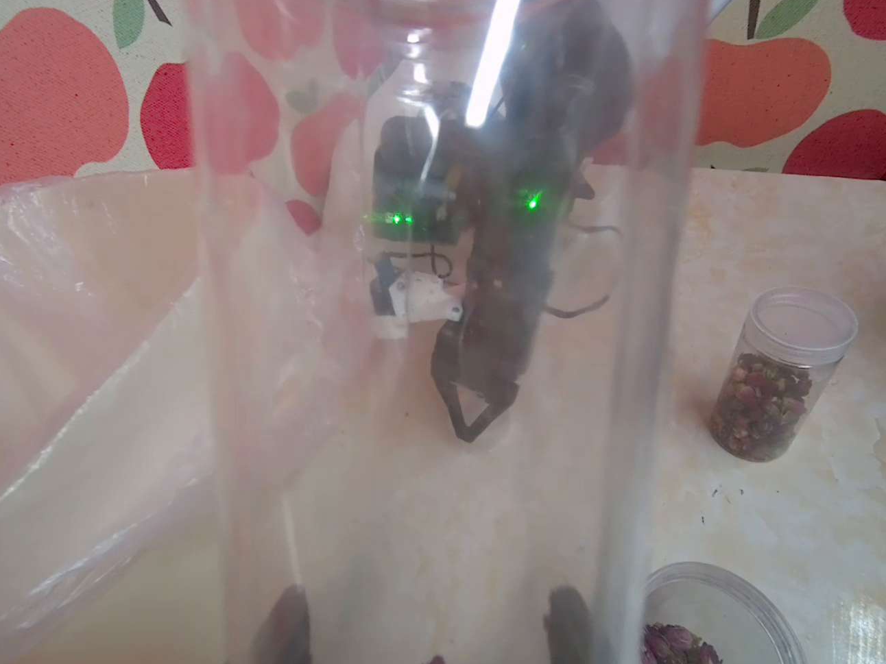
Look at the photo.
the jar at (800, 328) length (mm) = 125
